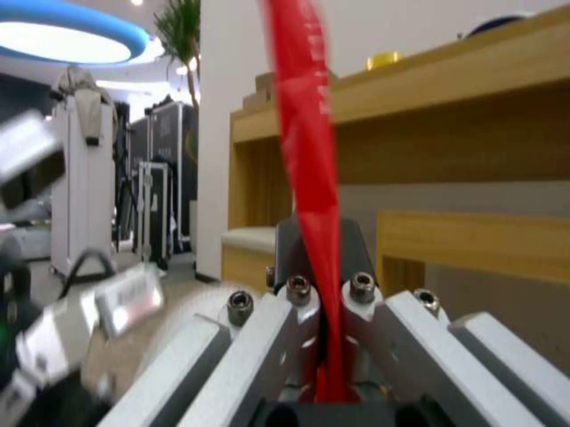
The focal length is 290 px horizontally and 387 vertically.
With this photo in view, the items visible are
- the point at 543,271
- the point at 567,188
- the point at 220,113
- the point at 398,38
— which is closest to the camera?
the point at 543,271

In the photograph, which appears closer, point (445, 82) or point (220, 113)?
point (445, 82)

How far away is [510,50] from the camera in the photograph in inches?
24.14

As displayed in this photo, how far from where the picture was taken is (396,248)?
742 mm

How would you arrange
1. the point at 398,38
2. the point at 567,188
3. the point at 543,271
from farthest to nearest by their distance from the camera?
the point at 398,38 > the point at 567,188 > the point at 543,271

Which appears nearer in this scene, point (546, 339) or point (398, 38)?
point (546, 339)

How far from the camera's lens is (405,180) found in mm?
1138

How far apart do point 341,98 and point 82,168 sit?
2.053 metres

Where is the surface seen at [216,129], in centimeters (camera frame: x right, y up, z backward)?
(-49.1, 44.6, -206.0)

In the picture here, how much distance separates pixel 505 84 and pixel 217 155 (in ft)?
5.674

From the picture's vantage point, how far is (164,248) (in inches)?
101.80

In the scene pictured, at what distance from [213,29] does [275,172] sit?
1.187m

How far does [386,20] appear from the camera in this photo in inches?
48.23

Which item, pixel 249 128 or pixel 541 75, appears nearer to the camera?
pixel 541 75

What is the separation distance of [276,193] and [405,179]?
56.0cm

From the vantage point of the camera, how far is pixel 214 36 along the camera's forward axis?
6.709ft

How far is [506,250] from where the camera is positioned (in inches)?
23.25

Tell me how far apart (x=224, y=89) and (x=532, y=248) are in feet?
6.006

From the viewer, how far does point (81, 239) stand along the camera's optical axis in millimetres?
2082

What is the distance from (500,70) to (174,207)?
263.8 centimetres

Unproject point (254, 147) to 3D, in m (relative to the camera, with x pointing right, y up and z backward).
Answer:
(-0.137, 0.216, -1.284)

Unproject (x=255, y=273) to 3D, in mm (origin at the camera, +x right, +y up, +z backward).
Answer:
(-96, -145, -916)

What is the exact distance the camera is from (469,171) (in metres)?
0.987
